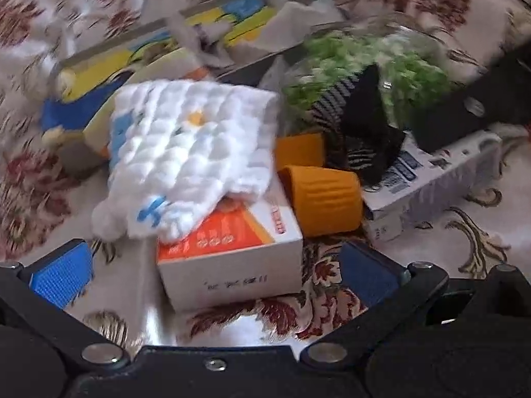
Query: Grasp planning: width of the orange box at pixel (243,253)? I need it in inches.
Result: Approx. 2.1 inches
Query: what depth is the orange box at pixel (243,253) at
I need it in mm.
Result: Approx. 192 millimeters
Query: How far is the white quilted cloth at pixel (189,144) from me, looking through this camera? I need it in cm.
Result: Approx. 23.7 centimeters
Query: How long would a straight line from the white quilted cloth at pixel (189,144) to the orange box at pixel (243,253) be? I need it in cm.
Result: Approx. 7.8 centimeters
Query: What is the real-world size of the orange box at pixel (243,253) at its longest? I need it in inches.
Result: Approx. 3.1 inches
